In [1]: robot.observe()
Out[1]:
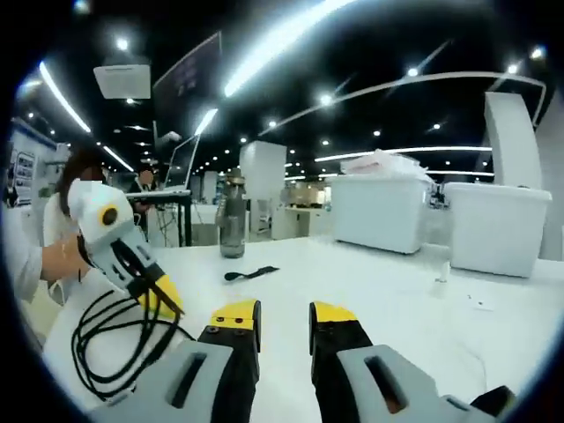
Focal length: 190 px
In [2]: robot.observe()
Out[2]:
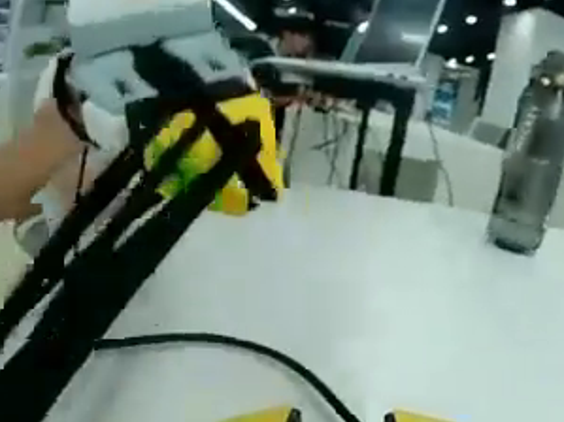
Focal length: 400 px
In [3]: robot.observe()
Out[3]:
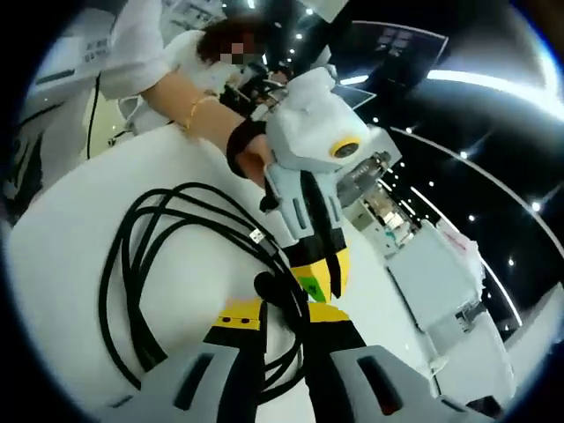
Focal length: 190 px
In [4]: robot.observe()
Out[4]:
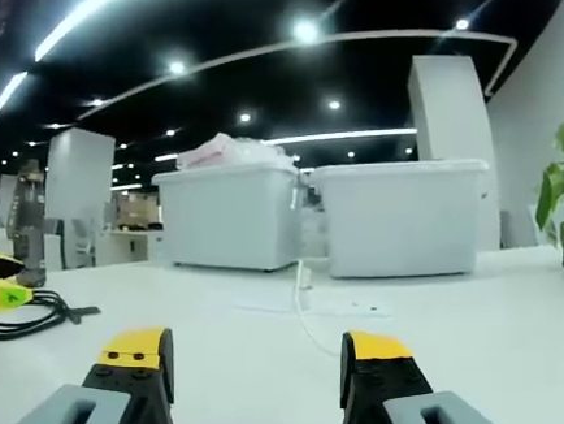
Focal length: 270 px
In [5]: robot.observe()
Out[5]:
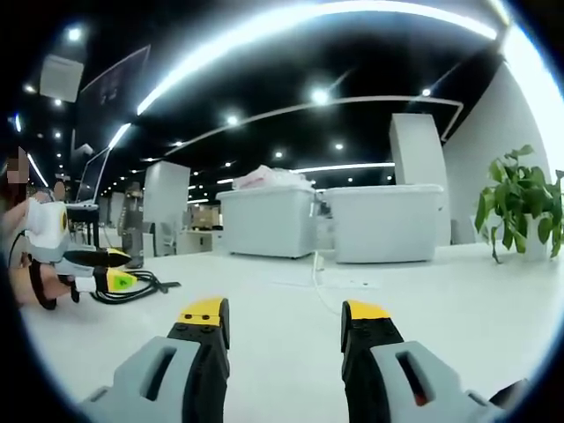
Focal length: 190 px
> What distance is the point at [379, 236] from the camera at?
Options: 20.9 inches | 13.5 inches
20.9 inches
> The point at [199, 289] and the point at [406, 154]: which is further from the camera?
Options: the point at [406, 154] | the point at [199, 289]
the point at [406, 154]
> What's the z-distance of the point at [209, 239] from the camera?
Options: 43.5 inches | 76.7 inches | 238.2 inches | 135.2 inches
135.2 inches
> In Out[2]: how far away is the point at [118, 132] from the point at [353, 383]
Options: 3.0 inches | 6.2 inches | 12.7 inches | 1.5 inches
6.2 inches
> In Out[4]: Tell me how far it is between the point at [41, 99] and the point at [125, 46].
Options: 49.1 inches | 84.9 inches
84.9 inches
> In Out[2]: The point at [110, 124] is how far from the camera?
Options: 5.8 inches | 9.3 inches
5.8 inches
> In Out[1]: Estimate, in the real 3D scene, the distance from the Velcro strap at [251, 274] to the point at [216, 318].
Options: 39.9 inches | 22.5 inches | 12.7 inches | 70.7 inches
12.7 inches
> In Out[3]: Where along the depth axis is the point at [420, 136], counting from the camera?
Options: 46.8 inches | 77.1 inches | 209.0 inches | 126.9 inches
126.9 inches
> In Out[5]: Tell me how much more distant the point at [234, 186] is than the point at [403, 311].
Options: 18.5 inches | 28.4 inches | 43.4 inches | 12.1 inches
28.4 inches
